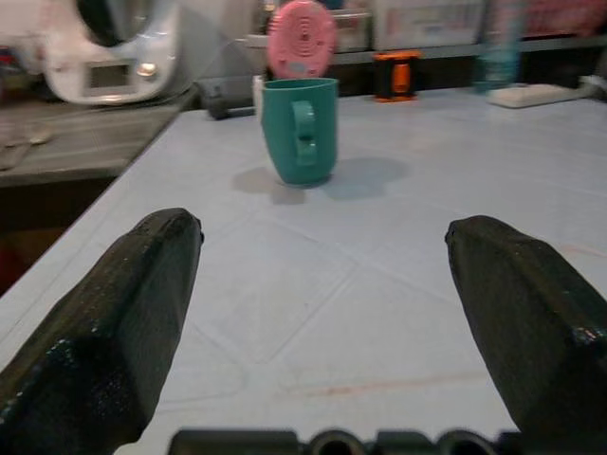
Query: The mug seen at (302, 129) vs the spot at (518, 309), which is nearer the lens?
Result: The spot at (518, 309), it seems.
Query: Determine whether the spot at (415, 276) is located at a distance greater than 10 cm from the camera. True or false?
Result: true
